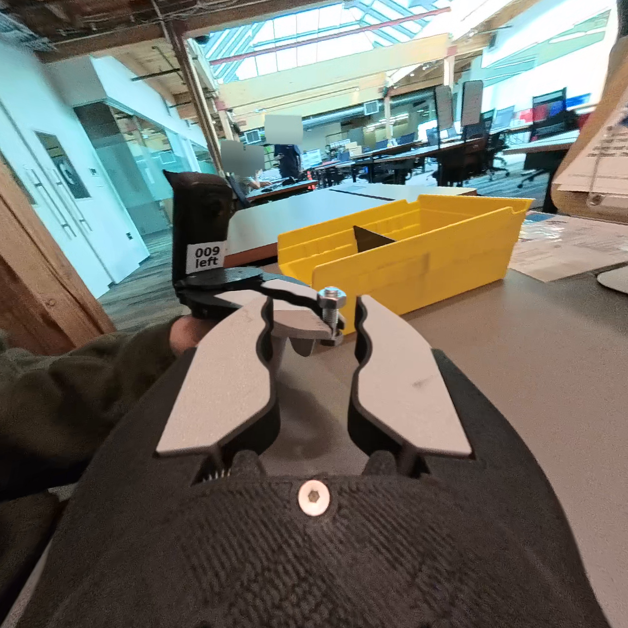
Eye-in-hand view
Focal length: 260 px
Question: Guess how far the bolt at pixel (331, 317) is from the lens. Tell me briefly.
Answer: Looks like 0.17m.

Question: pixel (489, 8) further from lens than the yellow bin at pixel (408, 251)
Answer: Yes.

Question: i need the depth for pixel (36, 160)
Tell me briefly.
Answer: Close to 3.11m.

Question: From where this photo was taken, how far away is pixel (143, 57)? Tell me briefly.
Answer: That's 4.54m.

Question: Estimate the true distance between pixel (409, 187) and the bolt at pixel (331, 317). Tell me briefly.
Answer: It's about 0.99m.

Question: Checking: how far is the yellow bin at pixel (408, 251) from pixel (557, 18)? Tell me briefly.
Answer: Around 7.72m, point to point.

